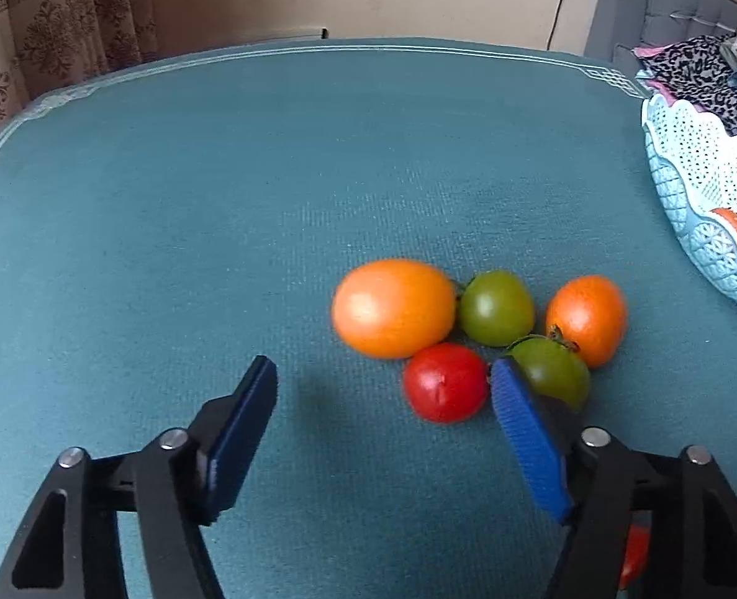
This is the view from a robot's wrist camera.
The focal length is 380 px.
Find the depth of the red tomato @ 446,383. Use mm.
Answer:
approx. 117 mm
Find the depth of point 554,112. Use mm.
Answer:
approx. 275 mm
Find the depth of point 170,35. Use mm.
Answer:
approx. 936 mm
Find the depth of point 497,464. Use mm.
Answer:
approx. 124 mm
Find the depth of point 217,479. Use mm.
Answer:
approx. 69 mm
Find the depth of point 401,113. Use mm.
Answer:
approx. 246 mm
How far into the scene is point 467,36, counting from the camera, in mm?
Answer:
approx. 1155 mm
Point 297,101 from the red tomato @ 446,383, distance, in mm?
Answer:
approx. 228 mm
